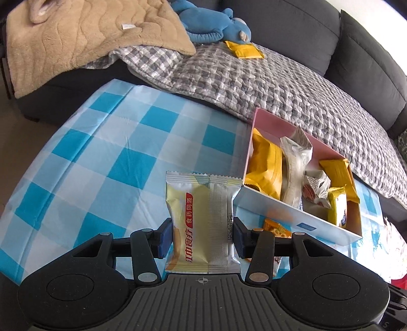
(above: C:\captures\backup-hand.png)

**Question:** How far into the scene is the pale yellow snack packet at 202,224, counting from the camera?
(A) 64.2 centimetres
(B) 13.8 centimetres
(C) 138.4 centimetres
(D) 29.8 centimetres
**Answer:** B

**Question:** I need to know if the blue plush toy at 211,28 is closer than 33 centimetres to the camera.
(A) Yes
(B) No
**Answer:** B

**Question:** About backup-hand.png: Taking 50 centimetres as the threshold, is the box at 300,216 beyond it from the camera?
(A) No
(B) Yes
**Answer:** A

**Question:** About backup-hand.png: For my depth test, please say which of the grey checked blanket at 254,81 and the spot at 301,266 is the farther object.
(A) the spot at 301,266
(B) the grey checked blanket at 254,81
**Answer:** B

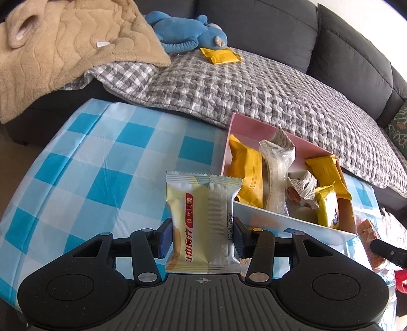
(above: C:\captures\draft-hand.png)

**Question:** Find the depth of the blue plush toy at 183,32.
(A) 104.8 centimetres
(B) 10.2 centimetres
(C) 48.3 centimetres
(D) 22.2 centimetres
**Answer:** C

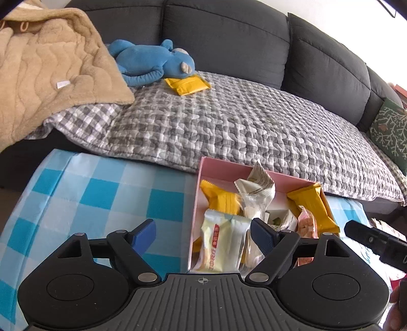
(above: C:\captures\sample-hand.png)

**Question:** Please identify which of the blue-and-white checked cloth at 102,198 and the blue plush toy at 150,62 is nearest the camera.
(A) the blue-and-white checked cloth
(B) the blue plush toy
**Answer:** A

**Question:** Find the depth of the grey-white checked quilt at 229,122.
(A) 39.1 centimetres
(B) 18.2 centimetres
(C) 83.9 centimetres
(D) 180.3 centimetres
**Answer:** A

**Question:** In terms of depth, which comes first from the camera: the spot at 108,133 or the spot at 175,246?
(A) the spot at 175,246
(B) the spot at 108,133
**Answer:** A

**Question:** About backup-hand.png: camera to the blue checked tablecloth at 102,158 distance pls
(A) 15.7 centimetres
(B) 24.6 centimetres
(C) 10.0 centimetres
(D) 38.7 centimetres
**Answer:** B

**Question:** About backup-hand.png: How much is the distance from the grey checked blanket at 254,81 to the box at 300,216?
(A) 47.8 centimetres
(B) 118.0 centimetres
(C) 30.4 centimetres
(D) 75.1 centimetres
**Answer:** C

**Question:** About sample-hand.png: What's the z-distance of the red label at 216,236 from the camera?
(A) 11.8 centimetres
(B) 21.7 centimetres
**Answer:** B

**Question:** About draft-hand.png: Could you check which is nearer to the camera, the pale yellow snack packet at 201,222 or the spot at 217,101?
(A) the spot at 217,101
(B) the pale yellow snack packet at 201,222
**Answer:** B

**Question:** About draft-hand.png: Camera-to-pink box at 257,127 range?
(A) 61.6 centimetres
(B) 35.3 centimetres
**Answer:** B

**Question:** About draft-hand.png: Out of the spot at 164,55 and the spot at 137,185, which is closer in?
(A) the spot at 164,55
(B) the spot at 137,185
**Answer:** B

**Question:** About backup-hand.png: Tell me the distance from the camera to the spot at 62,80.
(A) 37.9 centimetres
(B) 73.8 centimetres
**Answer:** A

